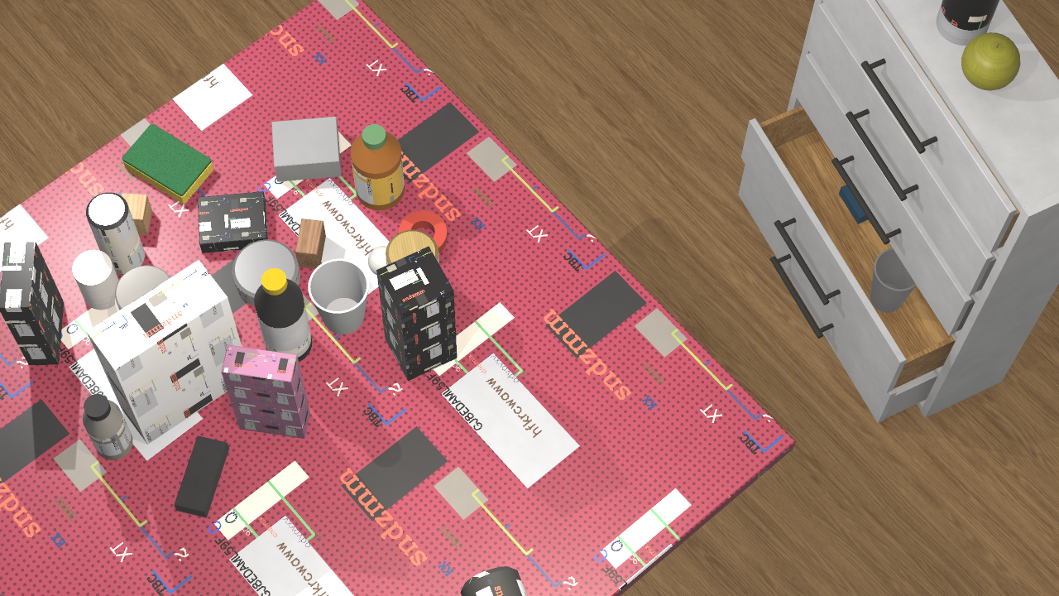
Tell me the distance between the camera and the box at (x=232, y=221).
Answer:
Approximately 8.5 feet.
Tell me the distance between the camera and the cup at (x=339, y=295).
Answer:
Approximately 8.4 feet.
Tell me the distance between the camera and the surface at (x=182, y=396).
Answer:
Approximately 8.0 feet.
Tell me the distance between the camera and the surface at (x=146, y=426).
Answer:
Approximately 8.0 feet.
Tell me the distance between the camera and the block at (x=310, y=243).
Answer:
Approximately 8.4 feet.
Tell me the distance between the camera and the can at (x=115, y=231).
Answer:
Approximately 8.1 feet.
